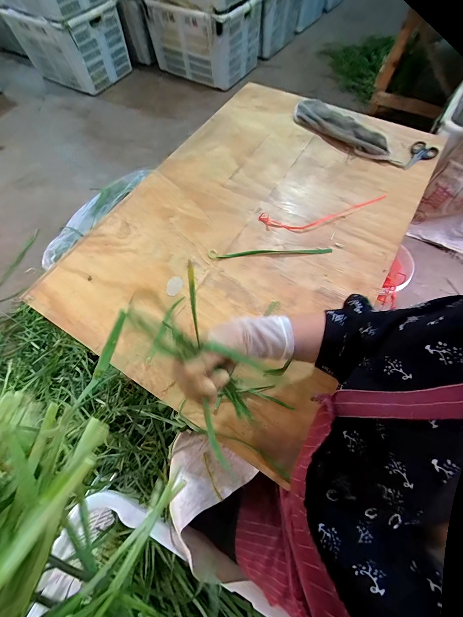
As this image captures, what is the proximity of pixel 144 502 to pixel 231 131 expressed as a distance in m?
0.966

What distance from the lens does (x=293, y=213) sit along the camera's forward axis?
61.1 cm

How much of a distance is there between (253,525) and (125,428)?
41.2 centimetres

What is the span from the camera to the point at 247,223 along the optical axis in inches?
23.48

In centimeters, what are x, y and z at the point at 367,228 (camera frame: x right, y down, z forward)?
(30.5, -18.1, 58.8)

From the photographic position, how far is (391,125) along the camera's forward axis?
2.455 feet

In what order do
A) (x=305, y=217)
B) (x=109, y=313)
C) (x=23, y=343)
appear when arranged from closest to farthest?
(x=109, y=313), (x=305, y=217), (x=23, y=343)

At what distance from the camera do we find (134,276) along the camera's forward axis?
0.547 metres

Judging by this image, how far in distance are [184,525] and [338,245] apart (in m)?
0.574

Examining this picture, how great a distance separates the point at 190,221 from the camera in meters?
0.605

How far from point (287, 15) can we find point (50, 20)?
5.042ft

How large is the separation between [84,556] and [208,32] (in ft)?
7.329

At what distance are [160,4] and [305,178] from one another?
1881 millimetres

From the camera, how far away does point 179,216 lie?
2.011 ft

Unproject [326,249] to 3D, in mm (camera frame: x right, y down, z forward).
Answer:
(203, -127, 561)

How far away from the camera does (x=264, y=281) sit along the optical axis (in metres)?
0.532

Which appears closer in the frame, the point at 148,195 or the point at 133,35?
the point at 148,195

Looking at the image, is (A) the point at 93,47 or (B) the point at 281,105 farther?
(A) the point at 93,47

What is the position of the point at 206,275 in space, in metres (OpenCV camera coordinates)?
(-0.052, -0.070, 0.542)

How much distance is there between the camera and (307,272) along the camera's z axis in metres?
0.541

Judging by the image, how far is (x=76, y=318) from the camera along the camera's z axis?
514 millimetres

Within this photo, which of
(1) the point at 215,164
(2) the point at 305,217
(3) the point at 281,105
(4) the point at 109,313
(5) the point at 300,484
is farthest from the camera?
(3) the point at 281,105

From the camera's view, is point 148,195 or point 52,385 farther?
point 52,385
